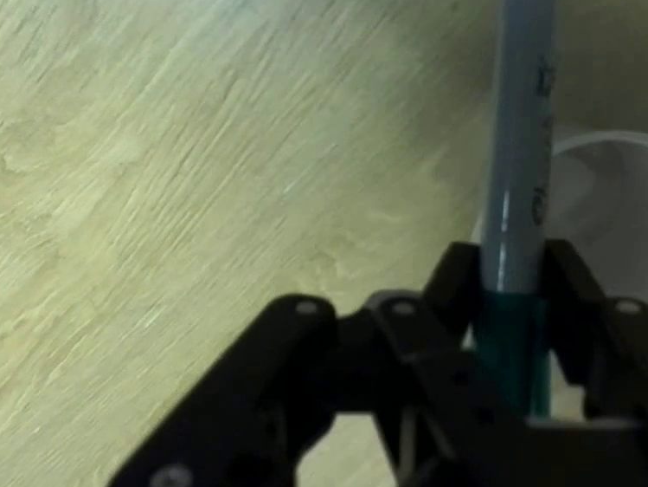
Determine whether the pen at (522, 118) is positioned at a distance of less than 0.28 metres from the camera.
A) No
B) Yes
Answer: B) Yes
Is the separation between the pale translucent cup at (647, 213) and the camera under 0.24 metres?
A) Yes
B) No
Answer: B) No
How far is the spot at (611, 207) from me, looking through this camera?
A) 0.357 metres
B) 0.717 metres
C) 1.440 metres
Answer: A) 0.357 metres
